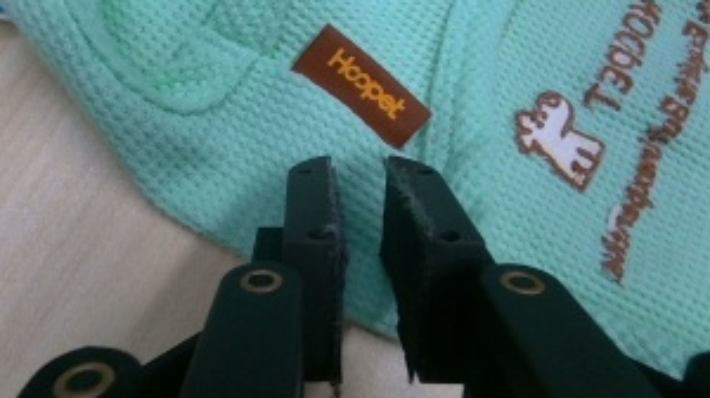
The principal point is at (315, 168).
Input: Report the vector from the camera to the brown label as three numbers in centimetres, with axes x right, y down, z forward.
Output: (0.4, -2.1, 10.1)
